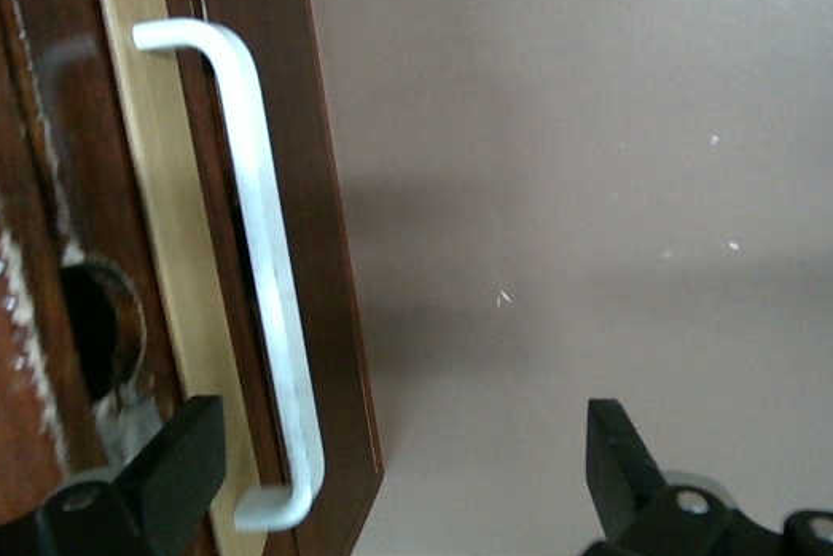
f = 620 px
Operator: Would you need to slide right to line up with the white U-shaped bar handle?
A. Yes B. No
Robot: B
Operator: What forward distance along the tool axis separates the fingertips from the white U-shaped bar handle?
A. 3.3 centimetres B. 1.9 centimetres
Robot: A
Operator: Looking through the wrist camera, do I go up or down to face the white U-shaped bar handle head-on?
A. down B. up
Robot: A
